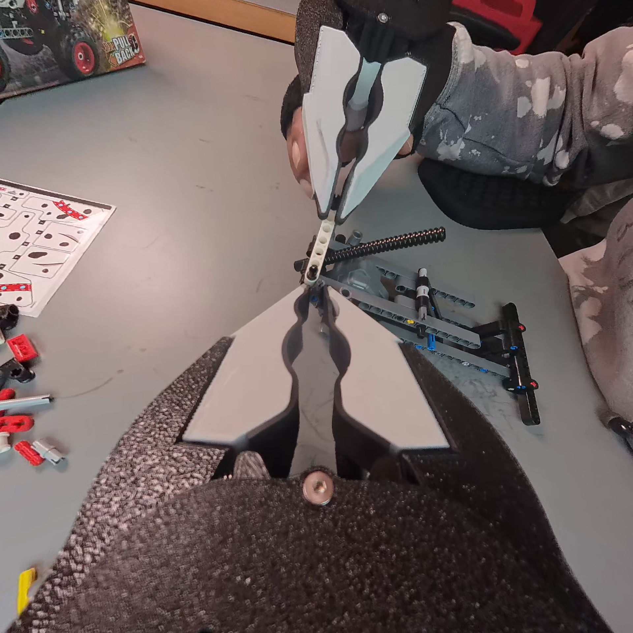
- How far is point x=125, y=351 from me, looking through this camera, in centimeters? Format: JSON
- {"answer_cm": 16.8}
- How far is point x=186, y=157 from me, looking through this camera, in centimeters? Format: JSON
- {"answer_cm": 26.6}
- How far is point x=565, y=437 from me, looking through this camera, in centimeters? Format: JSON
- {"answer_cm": 19.7}
